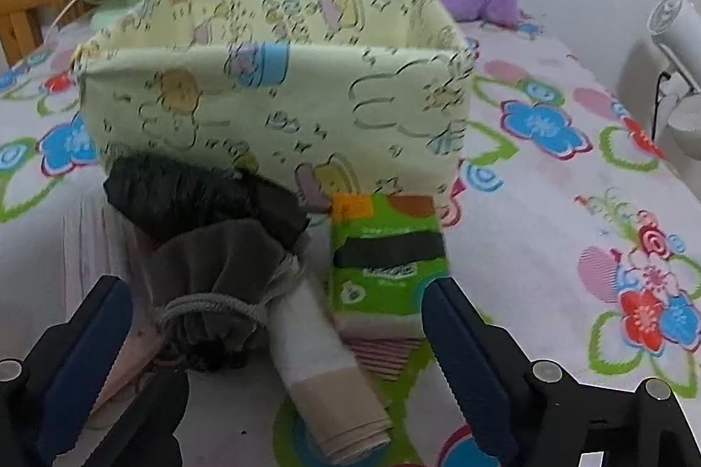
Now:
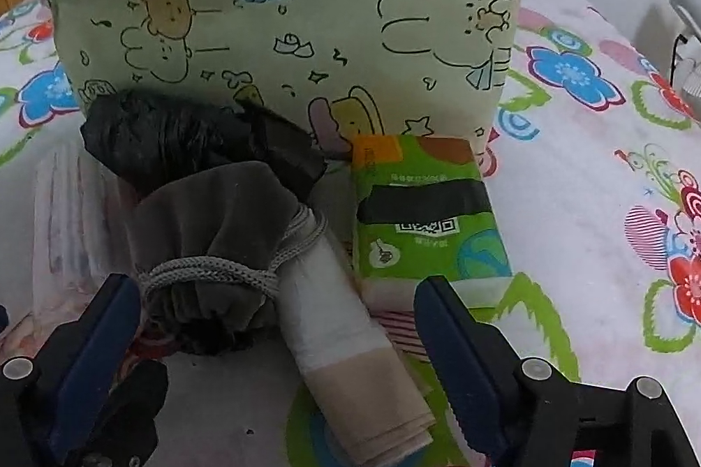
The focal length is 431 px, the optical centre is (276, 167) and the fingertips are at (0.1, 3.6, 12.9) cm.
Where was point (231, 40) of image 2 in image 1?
[231, 116]
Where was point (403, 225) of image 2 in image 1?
[370, 269]
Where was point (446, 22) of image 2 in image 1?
[408, 101]
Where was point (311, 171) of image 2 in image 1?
[296, 225]
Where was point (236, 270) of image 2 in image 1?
[234, 303]
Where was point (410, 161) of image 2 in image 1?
[379, 216]
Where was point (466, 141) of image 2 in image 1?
[429, 197]
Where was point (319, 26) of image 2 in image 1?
[303, 106]
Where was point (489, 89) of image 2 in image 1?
[447, 154]
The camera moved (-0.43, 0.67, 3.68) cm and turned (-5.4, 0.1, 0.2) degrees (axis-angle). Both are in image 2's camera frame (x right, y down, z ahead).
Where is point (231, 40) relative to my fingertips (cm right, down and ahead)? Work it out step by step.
Match in image 1: (231, 116)
Lens distortion: too large to triangulate
Depth by eye ≈ 16.2 cm
Right of the camera = (x - centre x) × depth / focal length = (231 - 276) × 16.2 / 431 = -1.7 cm
Down from the camera = (y - centre y) × depth / focal length = (40 - 167) × 16.2 / 431 = -4.8 cm
Offset = (right, down, depth) - fingertips = (-1.7, -4.8, 16.2) - (0.1, 3.6, 12.9) = (-1.8, -8.4, 3.3) cm
Is that point where the fingertips would close? no
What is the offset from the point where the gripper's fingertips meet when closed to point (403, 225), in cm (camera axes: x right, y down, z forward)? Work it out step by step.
Match in image 1: (370, 269)
Lens distortion: small
Corrected for the turn = (370, 269) rotated by (5.4, -0.1, -0.2) degrees = (368, 227)
Disparity in x = 368 - 403 = -35 px
Pixels from centre = 368 - 276 = 92 px
Depth = (focal length × move right - pixels from centre × move ahead) / disparity = (431 × (-0.43) - 92 × 3.68) / (-35) = (-185.33 - 338.56) / (-35) = -523.89 / (-35) = 15.0 cm
Right of the camera ≈ 4.6 cm
Down from the camera ≈ 2.1 cm
Offset = (right, down, depth) - fingertips = (4.6, 2.1, 15.0) - (0.1, 3.6, 12.9) = (4.5, -1.5, 2.1) cm
Is that point where the fingertips would close? no
